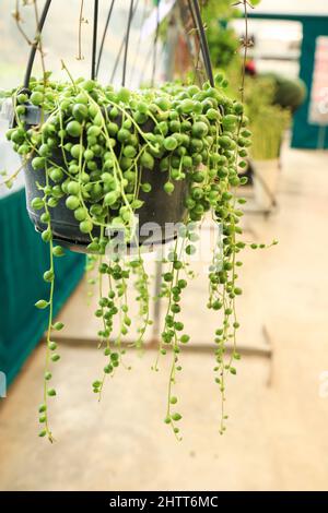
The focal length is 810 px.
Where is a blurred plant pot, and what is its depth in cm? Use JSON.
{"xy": [266, 182], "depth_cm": 230.4}
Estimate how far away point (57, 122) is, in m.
0.767
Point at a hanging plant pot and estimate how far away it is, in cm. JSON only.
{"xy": [148, 214], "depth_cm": 80.0}
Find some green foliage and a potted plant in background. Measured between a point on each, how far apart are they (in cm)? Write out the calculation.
Green foliage: pixel (109, 197), depth ≈ 74.7 cm
Potted plant in background: pixel (265, 138), depth ≈ 221.5 cm
Difference across the image ≈ 42.1 cm
Depth difference = 221.5 − 74.7 = 146.8 cm
Total distance = √(difference across the image² + depth difference²) = √(42.1² + 146.8²) = 152.7 cm
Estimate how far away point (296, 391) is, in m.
1.329
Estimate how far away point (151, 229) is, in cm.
80.4
